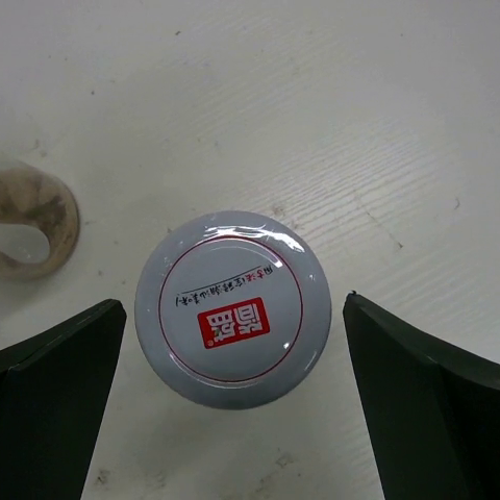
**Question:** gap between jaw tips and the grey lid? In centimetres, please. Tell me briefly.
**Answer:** I'd put it at 2.6 centimeters.

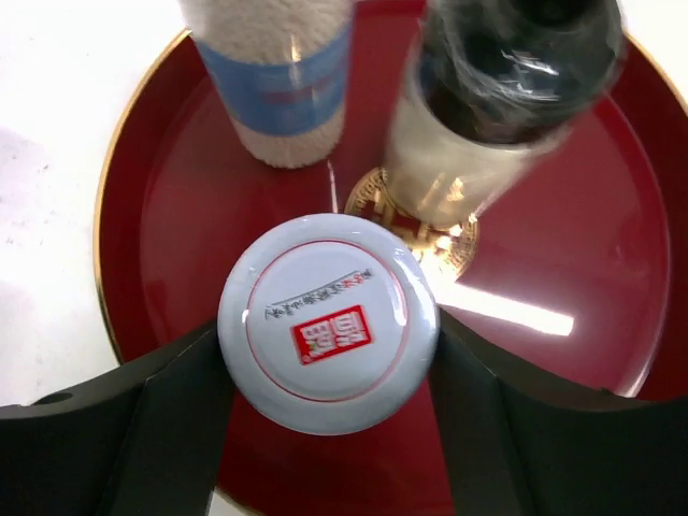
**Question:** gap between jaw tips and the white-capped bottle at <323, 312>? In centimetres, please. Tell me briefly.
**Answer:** I'd put it at 3.7 centimeters.

